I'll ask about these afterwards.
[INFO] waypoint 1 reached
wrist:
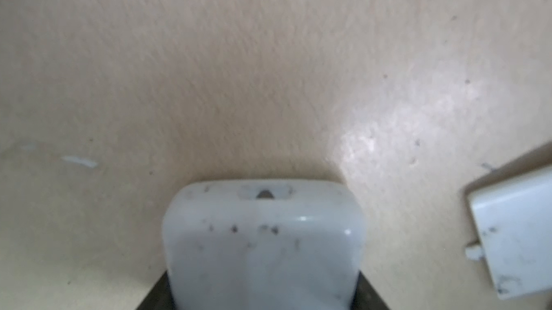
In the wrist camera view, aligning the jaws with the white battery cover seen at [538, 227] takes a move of 0.079m right and 0.029m up.
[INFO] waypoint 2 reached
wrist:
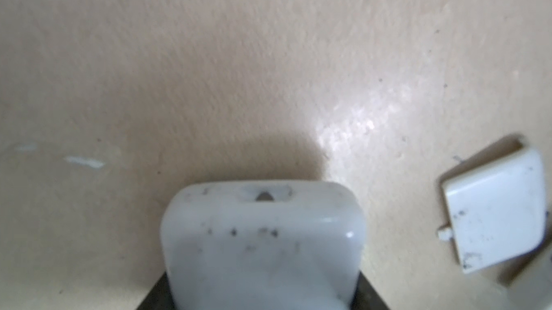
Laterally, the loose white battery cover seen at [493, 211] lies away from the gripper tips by 0.083m right.
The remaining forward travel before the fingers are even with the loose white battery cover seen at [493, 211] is 0.011m.
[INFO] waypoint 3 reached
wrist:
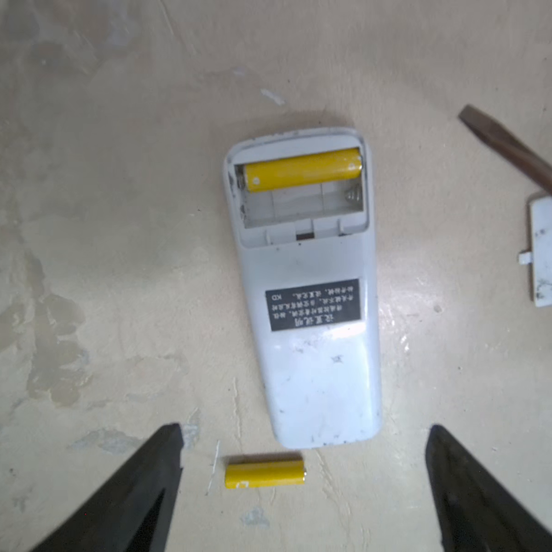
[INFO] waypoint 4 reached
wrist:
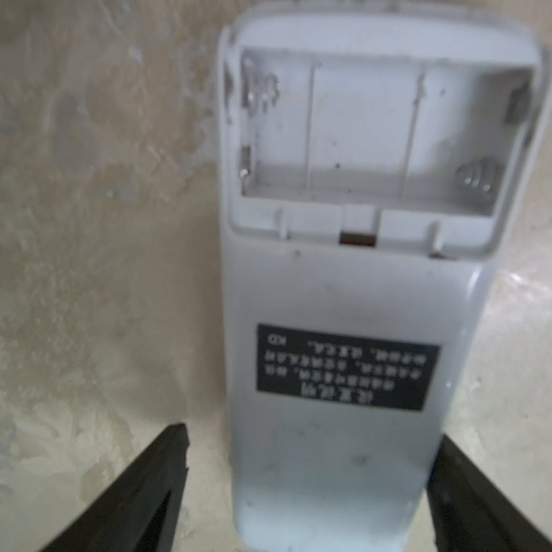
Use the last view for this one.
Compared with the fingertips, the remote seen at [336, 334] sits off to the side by 0.008m right.
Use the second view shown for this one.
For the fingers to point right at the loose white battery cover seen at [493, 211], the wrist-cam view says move up.
